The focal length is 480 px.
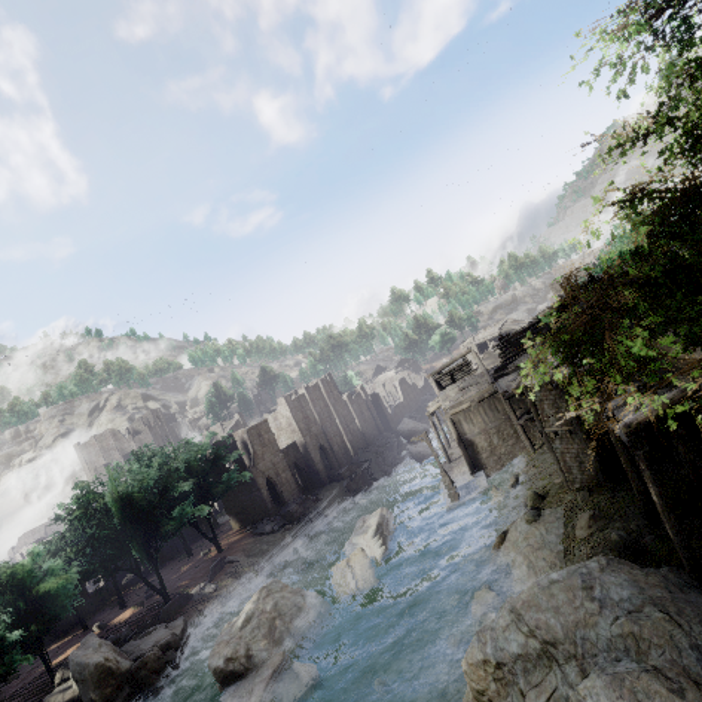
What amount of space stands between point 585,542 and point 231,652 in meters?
18.2

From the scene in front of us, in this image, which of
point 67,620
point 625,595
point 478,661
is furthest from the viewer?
point 67,620

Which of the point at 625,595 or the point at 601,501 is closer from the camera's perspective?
the point at 625,595

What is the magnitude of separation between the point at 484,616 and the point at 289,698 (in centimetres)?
970

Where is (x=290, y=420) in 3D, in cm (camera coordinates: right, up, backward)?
(-785, -918, -6308)

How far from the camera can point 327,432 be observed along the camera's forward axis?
67696 millimetres

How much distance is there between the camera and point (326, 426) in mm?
67969

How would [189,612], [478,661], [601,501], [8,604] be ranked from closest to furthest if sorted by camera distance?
[478,661]
[601,501]
[8,604]
[189,612]

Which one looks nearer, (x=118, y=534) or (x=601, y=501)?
(x=601, y=501)

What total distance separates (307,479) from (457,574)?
3736 centimetres

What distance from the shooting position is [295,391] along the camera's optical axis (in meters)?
80.2

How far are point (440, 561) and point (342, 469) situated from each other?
117 ft

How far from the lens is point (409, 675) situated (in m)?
21.1

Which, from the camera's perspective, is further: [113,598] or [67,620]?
[113,598]

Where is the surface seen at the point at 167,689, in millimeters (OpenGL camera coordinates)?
(-10674, -19730, -28938)

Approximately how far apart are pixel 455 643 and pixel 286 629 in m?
10.5

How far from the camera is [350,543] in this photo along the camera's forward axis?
37.9 meters

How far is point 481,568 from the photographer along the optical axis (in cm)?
2580

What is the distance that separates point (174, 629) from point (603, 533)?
29.4 m

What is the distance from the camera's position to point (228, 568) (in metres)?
43.9

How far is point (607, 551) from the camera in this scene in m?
18.7

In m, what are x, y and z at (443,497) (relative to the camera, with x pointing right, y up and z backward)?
(7.68, -12.13, -39.83)

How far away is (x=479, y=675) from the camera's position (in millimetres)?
14268
